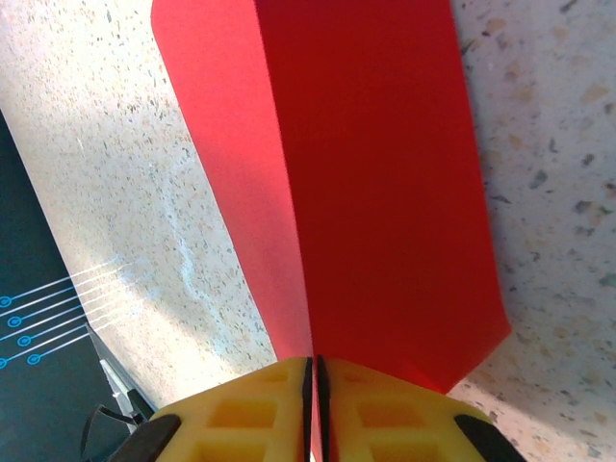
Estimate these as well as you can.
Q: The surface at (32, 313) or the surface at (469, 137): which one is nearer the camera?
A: The surface at (469, 137).
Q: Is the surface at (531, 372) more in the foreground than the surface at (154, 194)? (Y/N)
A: Y.
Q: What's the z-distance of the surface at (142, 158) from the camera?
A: About 19.3 cm.
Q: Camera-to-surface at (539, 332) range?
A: About 7.5 cm.
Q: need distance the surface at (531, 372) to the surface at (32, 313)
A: About 70.8 cm.
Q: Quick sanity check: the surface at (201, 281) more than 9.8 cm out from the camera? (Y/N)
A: Y.
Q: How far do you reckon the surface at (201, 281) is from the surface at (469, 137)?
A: About 15.8 cm.
